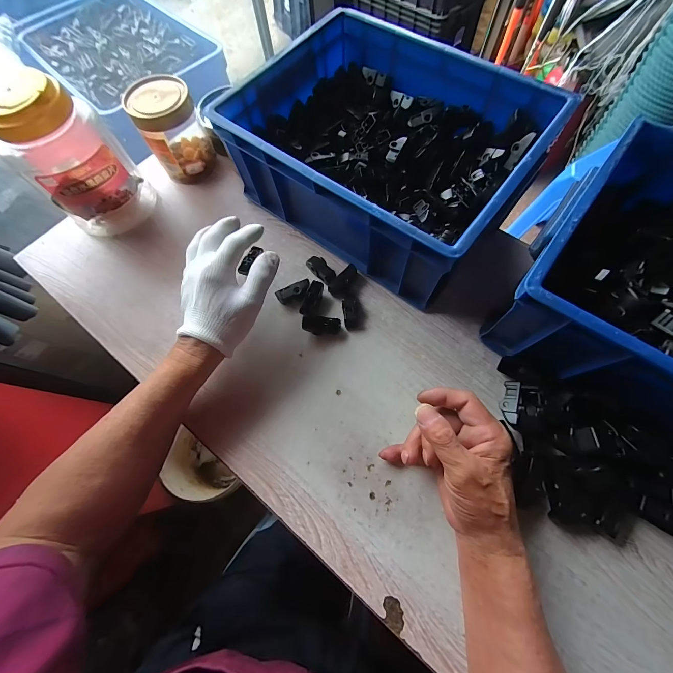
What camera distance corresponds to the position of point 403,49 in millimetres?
393

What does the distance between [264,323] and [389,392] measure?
0.594 feet

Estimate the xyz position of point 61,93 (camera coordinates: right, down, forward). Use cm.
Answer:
(-29.5, -26.1, 32.4)

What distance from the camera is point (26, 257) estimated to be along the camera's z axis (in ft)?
1.443

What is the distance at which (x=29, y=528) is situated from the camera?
246 mm

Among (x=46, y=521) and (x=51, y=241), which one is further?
(x=51, y=241)

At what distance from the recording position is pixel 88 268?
43.1 cm

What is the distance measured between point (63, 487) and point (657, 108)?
5.087 feet

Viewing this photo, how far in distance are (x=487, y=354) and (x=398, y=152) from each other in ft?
0.915

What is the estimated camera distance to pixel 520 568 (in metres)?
0.234

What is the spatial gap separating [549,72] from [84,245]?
5.122 ft

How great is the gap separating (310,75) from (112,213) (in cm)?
34.1

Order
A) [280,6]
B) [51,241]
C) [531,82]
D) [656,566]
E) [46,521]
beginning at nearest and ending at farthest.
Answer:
1. [46,521]
2. [656,566]
3. [531,82]
4. [51,241]
5. [280,6]

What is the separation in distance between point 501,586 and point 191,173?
0.608 m

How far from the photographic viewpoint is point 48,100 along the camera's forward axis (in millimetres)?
316

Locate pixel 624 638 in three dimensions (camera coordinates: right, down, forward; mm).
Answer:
(251, 264, 264)

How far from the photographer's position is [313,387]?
1.187 feet

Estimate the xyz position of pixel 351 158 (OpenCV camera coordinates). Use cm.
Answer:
(2.1, -24.4, 41.2)

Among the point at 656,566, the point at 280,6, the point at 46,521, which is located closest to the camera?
the point at 46,521

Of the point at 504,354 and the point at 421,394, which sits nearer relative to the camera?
the point at 421,394

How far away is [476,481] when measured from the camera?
241 millimetres

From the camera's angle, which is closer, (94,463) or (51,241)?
(94,463)

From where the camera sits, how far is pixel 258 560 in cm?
42.3
